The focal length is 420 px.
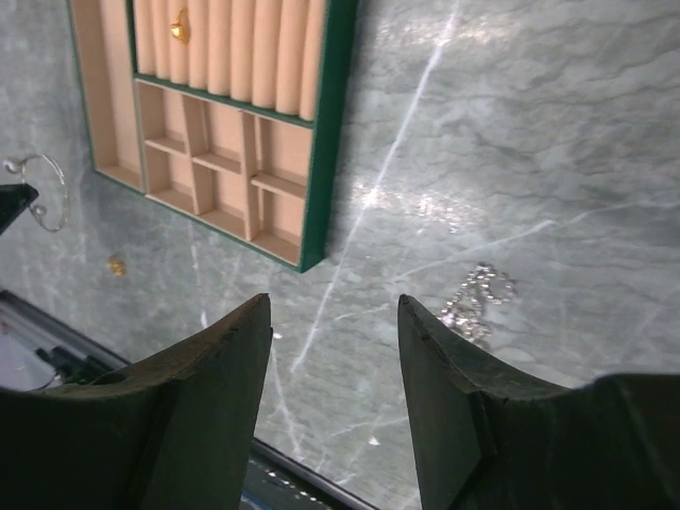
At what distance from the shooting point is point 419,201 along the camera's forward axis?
221 millimetres

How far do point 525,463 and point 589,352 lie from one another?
0.596 ft

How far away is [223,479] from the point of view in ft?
0.31

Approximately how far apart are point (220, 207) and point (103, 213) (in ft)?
0.58

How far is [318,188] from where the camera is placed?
0.768ft

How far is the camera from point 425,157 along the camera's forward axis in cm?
21.0

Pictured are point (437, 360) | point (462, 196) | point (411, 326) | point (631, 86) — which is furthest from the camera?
point (462, 196)

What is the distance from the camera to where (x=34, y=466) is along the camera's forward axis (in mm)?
43

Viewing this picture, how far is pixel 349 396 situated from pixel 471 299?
0.434 ft

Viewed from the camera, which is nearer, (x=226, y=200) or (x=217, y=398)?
(x=217, y=398)

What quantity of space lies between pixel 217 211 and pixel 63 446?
26.0 centimetres

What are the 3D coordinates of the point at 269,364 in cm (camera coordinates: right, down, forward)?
(-6.5, 9.3, 34.4)

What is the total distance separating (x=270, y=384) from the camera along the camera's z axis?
35.3 centimetres

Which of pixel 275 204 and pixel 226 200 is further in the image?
pixel 226 200

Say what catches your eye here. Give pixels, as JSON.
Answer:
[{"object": "fine pale chain", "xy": [478, 299]}]

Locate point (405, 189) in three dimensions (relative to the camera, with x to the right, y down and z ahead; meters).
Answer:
(0.030, -0.034, 0.222)

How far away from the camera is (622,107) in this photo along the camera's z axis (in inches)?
6.33

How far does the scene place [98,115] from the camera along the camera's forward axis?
1.048 feet
